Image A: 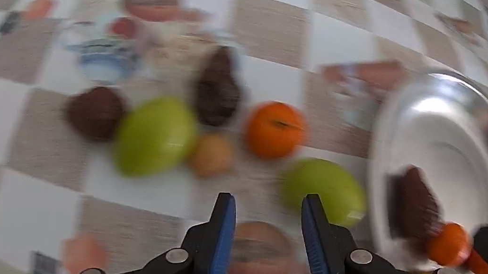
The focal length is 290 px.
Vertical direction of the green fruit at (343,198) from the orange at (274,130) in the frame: down
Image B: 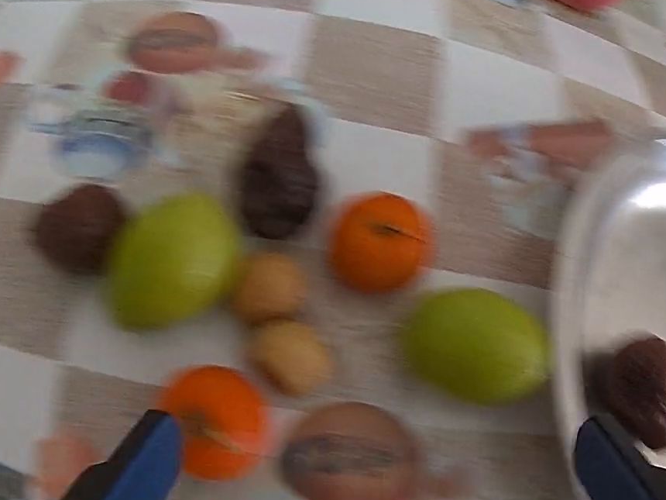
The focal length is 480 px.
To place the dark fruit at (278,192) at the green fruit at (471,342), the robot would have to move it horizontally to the right in the image.
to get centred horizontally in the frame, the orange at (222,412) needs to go right.
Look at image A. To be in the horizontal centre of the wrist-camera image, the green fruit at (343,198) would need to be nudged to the left.
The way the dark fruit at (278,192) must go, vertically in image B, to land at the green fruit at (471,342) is down.
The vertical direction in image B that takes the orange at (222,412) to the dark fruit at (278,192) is up.
